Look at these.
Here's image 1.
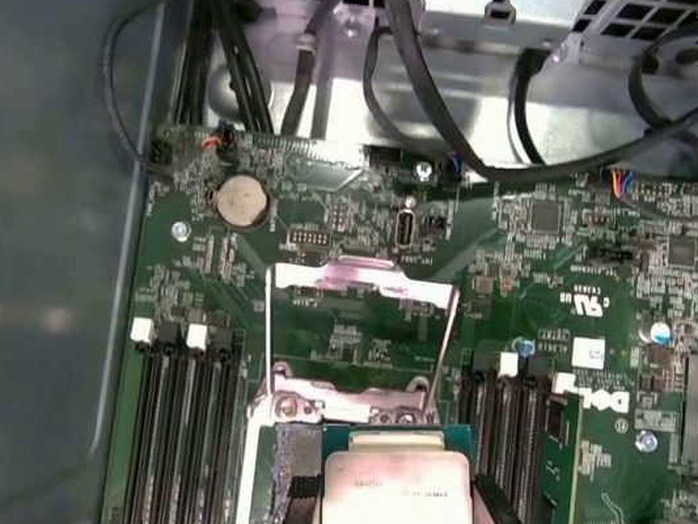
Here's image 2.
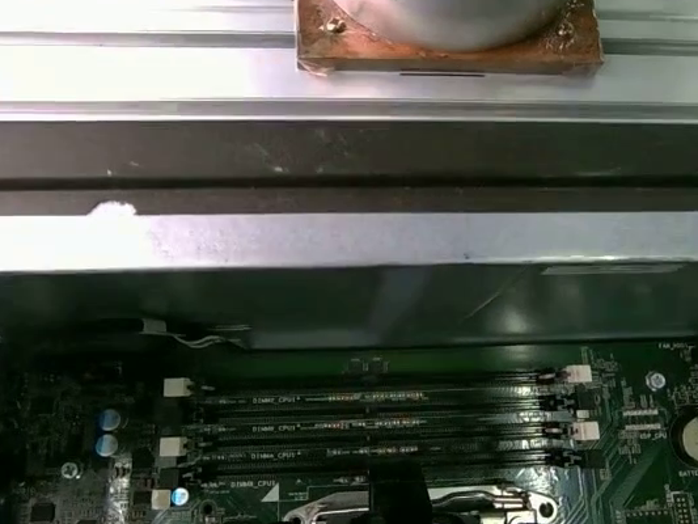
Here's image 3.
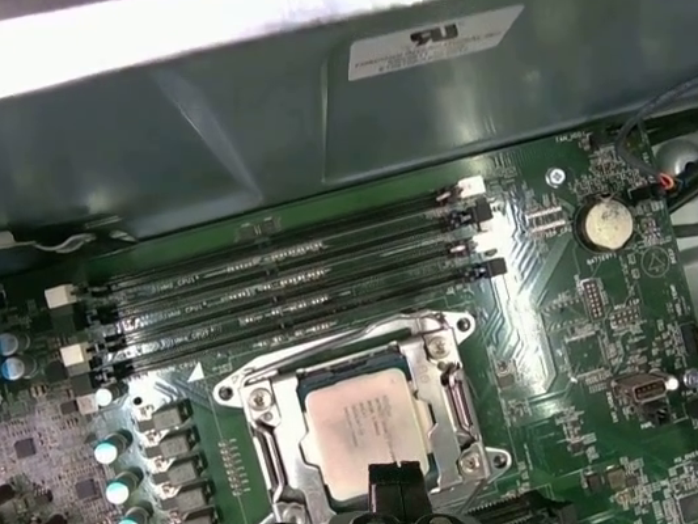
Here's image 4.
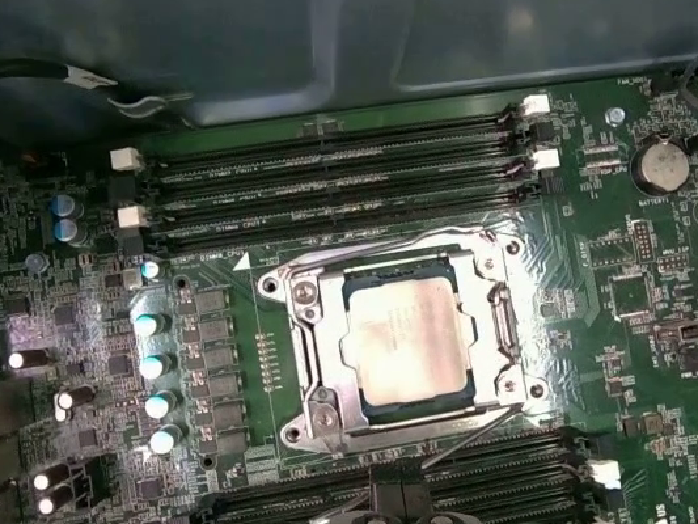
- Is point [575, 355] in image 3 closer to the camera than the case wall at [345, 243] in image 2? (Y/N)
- N
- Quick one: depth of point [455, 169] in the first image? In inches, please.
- 7.7 inches
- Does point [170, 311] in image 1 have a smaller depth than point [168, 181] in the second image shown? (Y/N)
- N
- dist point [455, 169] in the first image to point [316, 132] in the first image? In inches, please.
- 2.7 inches
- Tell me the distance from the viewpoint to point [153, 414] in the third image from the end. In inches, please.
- 7.7 inches
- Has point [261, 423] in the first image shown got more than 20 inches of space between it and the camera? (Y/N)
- N
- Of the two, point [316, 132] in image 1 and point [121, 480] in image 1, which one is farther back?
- point [316, 132] in image 1
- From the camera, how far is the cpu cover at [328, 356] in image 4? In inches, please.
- 7.4 inches
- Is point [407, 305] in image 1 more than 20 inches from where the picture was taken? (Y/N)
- N
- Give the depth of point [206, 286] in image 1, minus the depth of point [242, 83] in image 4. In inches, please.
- 1.2 inches
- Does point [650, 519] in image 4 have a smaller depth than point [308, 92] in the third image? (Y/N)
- N
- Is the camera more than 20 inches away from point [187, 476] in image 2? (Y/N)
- N
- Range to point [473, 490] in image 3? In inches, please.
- 7.7 inches
